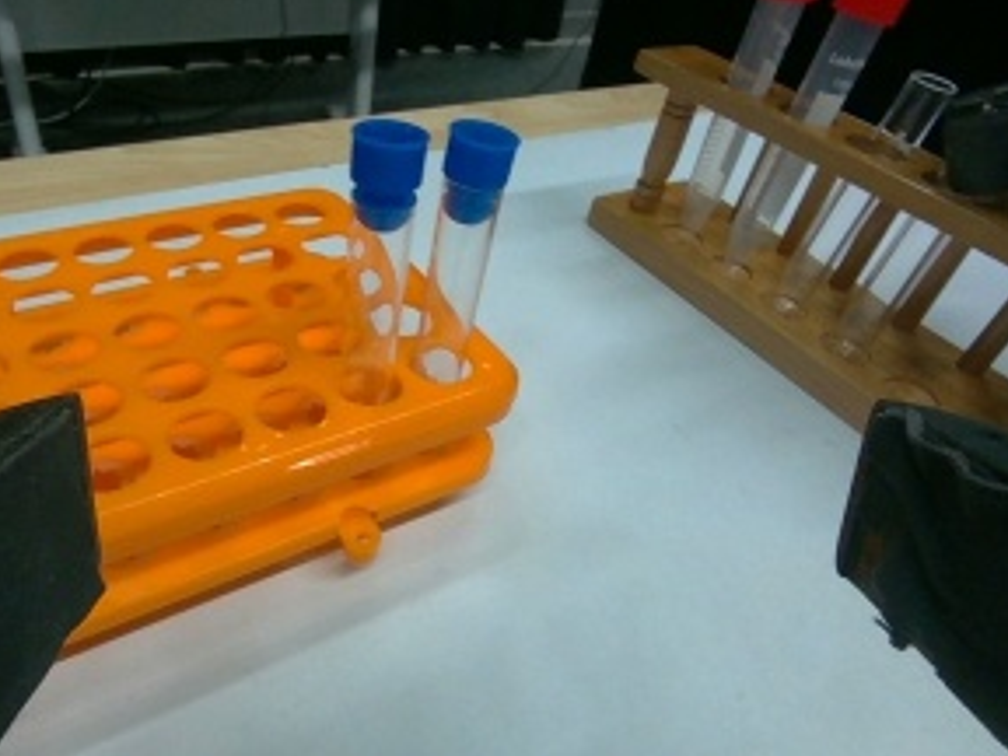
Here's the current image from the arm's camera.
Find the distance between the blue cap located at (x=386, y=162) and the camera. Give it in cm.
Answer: 15.4 centimeters
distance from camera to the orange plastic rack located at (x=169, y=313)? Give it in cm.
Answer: 21.6 centimeters
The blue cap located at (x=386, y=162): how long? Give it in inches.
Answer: 0.9 inches
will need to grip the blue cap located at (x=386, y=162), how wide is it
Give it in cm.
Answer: 1.5 centimeters
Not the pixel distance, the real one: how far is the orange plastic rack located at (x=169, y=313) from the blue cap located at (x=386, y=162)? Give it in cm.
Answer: 9.1 centimeters
